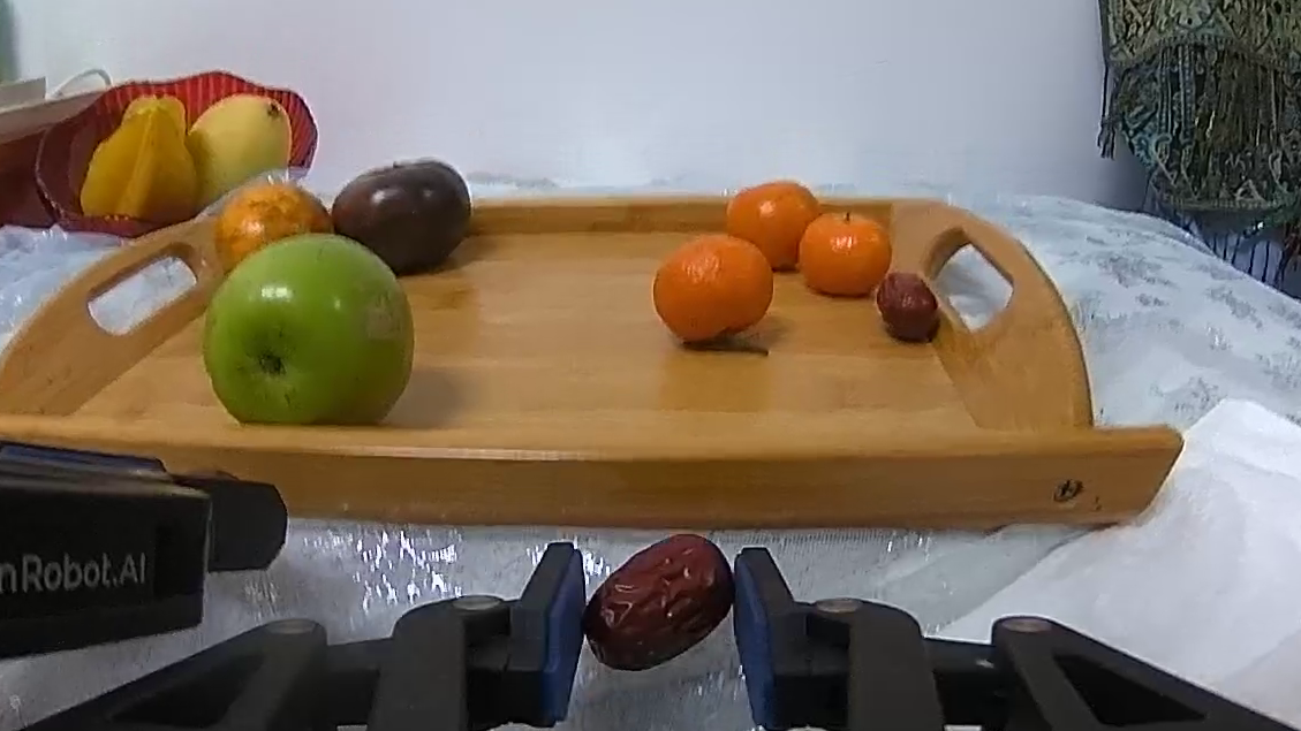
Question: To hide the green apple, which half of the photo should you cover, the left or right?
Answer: Left

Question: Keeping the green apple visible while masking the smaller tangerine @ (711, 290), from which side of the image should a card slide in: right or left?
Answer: Right

